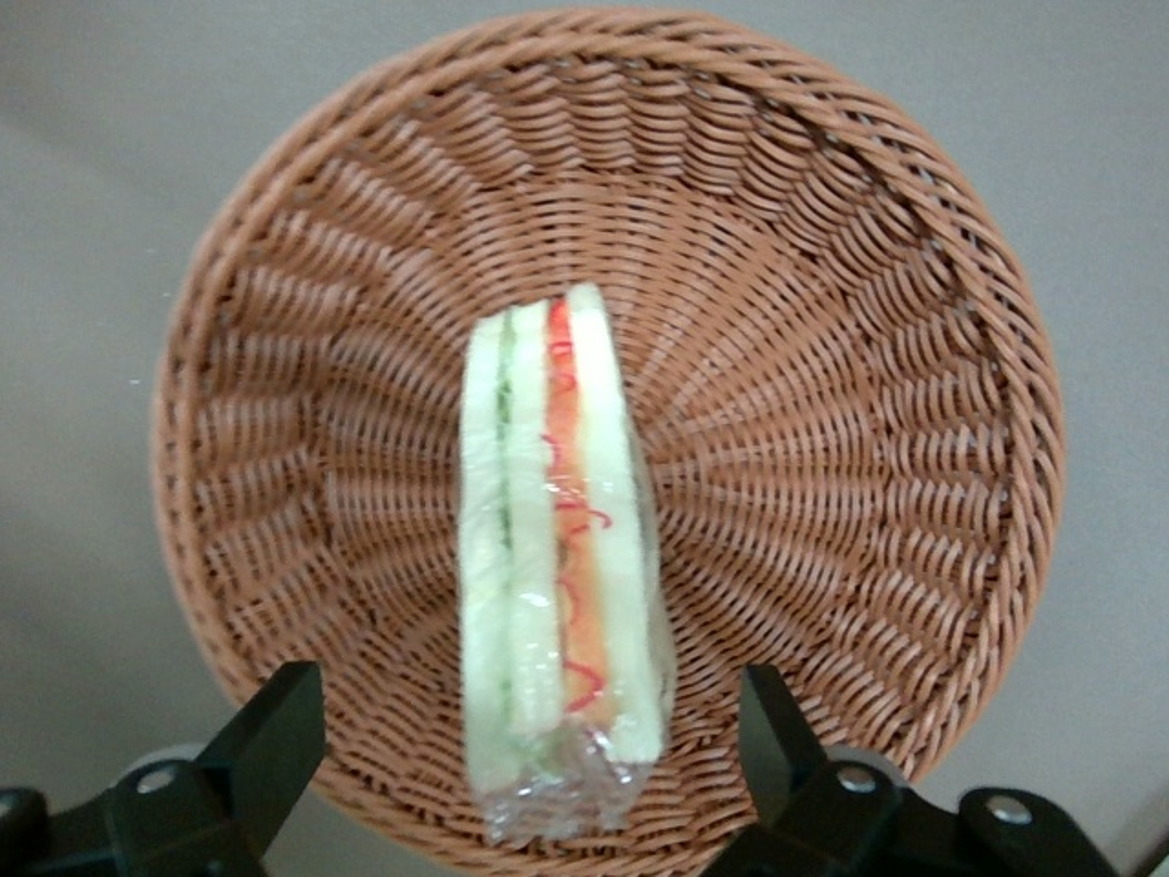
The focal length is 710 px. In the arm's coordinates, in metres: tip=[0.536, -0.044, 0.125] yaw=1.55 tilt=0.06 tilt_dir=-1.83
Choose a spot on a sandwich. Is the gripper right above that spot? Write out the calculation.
Sandwich: pixel (554, 569)
Going straight down, the gripper lands at: (539, 665)
Gap right in the image ≈ 0.003 m
Gap up in the image ≈ 0.018 m
Image right, in the arm's axes = (cos(yaw), sin(yaw)) = (cos(1.55), sin(1.55)) = (0.021, 1.000)
Image up, in the arm's axes = (-sin(yaw), cos(yaw)) = (-1.000, 0.021)
Move = gap right · image right + gap up · image up = 0.003 · (0.021, 1.000) + 0.018 · (-1.000, 0.021) = (-0.018, 0.003) m
Goal = tip + move = (0.536, -0.044) + (-0.018, 0.003) = (0.518, -0.041) m
Length of the move = √((-0.018)² + 0.003²) = 0.018 m
Lined up (within 0.02 m)? 0.018 < 0.02, so yes
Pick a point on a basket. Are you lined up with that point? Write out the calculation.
Basket: pixel (877, 274)
Going straight down, the gripper lands at: (539, 665)
Gap right in the image ≈ 0.105 m
Gap up in the image ≈ 0.097 m
Image right, in the arm's axes = (cos(yaw), sin(yaw)) = (cos(1.55), sin(1.55)) = (0.021, 1.000)
Image up, in the arm's axes = (-sin(yaw), cos(yaw)) = (-1.000, 0.021)
Move = gap right · image right + gap up · image up = 0.105 · (0.021, 1.000) + 0.097 · (-1.000, 0.021) = (-0.095, 0.107) m
Goal = tip + move = (0.536, -0.044) + (-0.095, 0.107) = (0.441, 0.063) m
Length of the move = √((-0.095)² + 0.107²) = 0.143 m
Lined up (within 0.02 m)? 0.143 ≥ 0.02, so no
